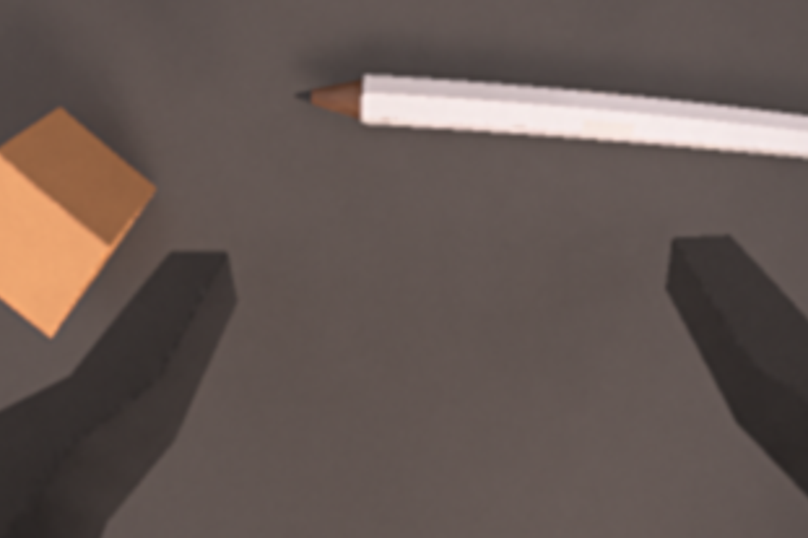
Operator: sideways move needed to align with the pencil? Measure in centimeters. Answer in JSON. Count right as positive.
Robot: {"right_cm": 2.5}
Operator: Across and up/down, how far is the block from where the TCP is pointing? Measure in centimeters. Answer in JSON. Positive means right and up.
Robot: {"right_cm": -6.6, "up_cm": 0.7}
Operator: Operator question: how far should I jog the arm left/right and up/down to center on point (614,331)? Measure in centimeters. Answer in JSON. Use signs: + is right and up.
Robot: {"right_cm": 3.6, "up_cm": -3.7}
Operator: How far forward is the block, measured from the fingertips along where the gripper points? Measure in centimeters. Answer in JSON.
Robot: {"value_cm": 0.6}
